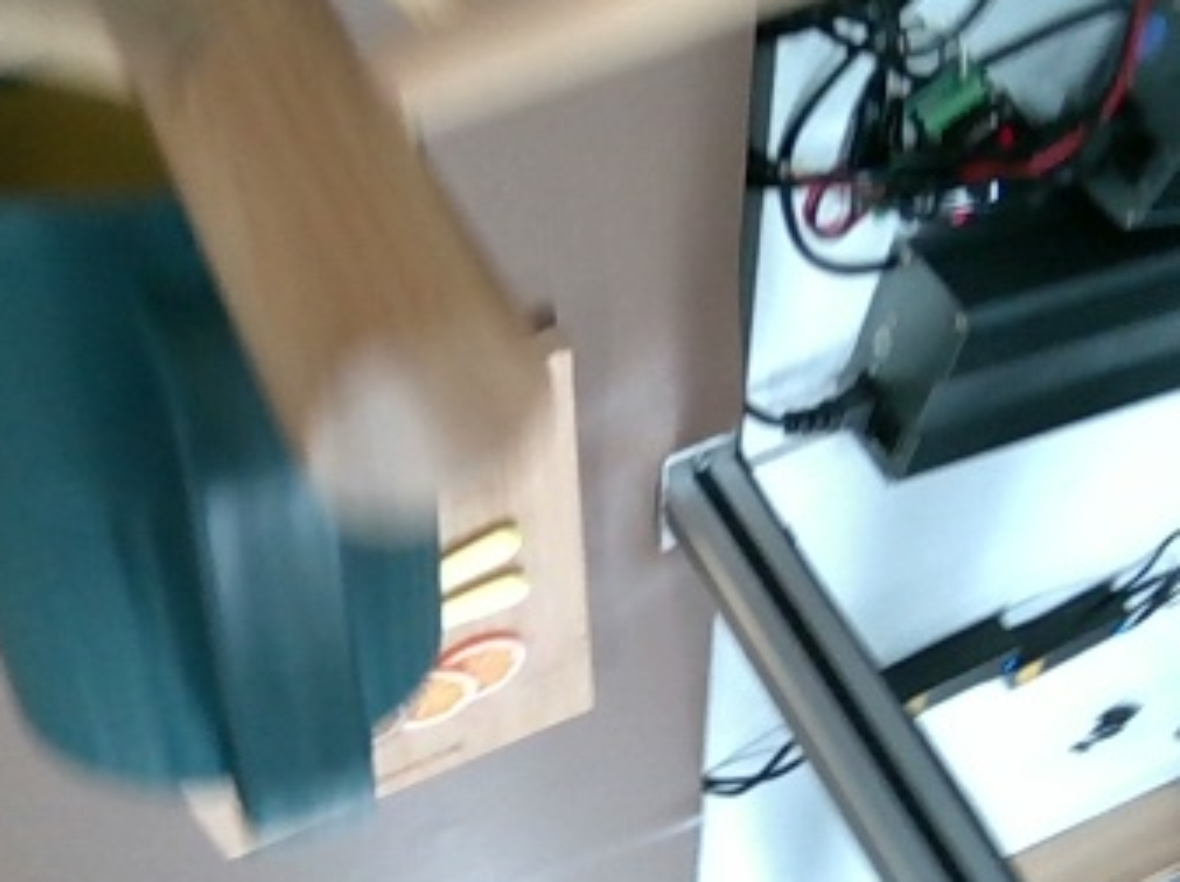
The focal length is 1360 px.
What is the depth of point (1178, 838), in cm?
173.9
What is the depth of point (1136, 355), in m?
0.678
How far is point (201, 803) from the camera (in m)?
0.767
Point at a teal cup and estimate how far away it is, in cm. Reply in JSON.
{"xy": [190, 624], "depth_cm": 13.9}
